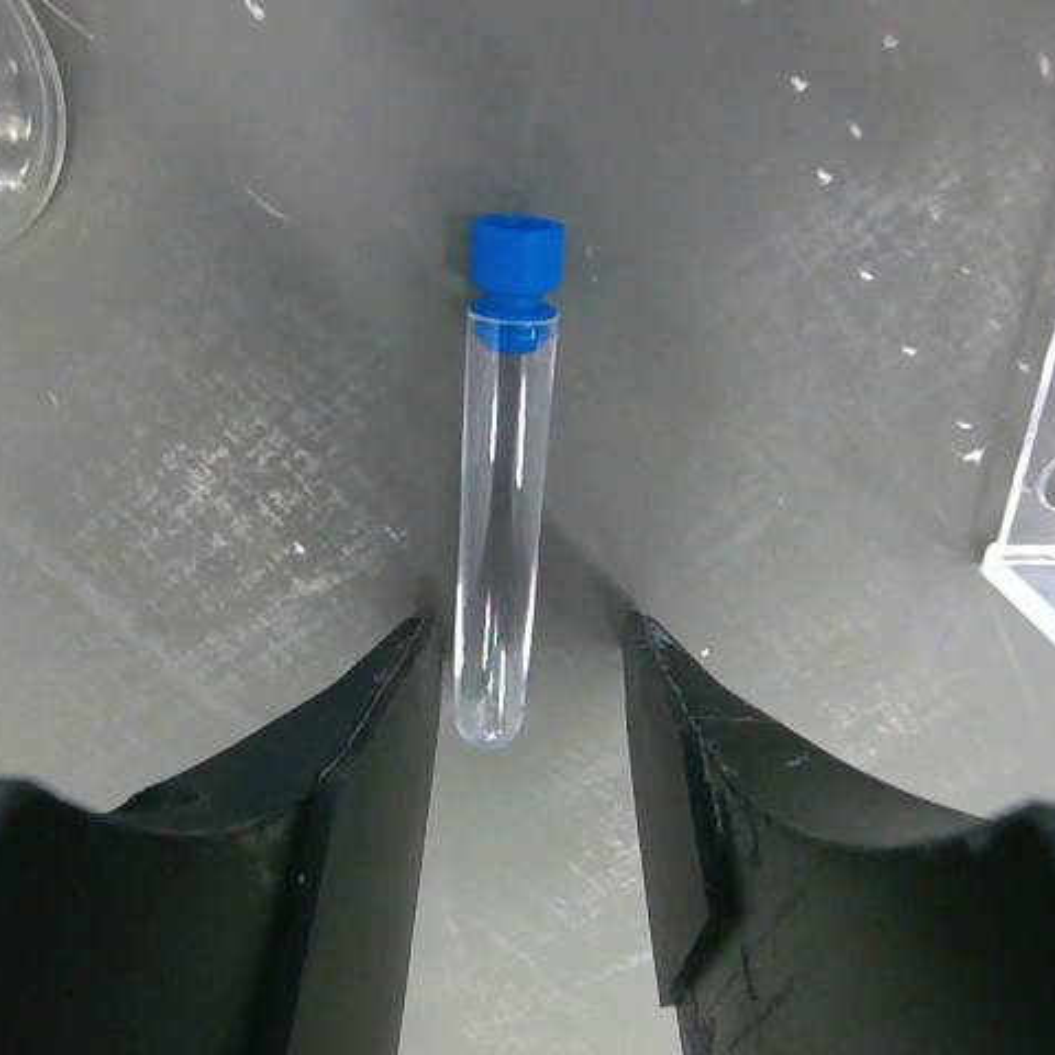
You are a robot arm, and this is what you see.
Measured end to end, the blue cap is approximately two centimetres.
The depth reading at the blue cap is eleven centimetres.
